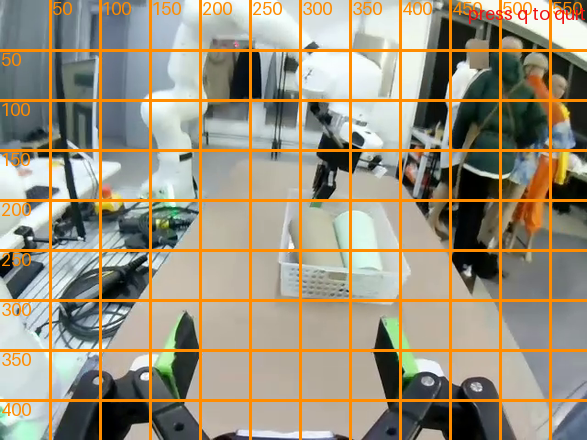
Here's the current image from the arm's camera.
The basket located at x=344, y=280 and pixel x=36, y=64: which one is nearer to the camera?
The basket located at x=344, y=280 is closer.

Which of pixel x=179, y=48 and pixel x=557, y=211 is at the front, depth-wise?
Going with pixel x=179, y=48.

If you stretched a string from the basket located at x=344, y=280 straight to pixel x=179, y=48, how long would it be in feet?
2.6 feet

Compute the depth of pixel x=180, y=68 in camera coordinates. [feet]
Roughly 2.8 feet.

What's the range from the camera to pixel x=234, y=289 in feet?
Maybe 1.8 feet.

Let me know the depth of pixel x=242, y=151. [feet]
I'd say 13.2 feet.

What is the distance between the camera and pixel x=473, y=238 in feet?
I'd estimate 6.6 feet.

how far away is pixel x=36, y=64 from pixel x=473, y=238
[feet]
Close to 12.5 feet.

